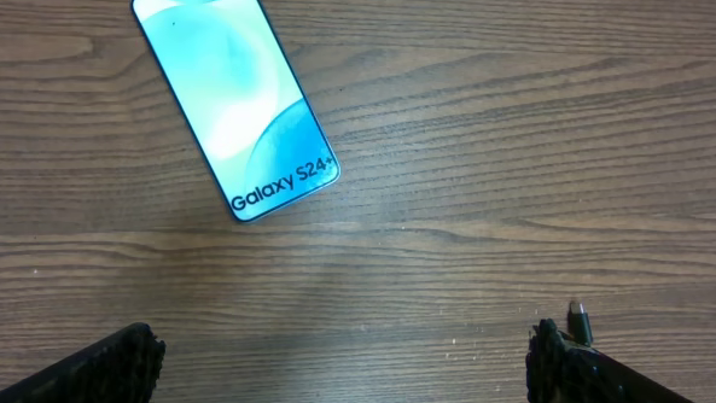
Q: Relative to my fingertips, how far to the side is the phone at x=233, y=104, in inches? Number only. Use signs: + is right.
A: -2.8
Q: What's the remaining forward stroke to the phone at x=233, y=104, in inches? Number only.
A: 7.0
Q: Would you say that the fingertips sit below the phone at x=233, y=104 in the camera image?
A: yes
